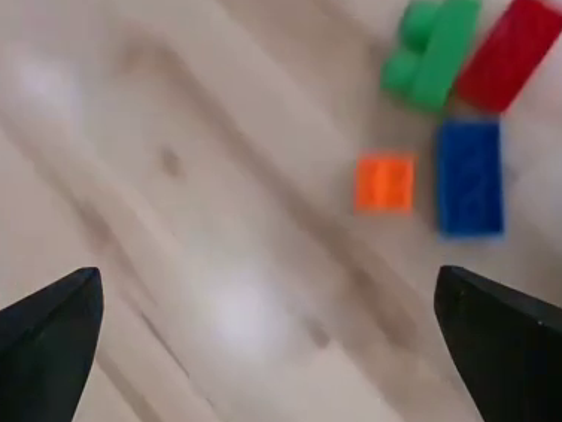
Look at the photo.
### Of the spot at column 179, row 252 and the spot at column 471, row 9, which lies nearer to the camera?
spot at column 471, row 9

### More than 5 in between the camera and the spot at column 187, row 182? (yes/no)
Yes

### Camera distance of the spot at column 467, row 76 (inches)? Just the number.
11.0

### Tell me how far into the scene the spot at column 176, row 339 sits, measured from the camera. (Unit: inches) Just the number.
12.2

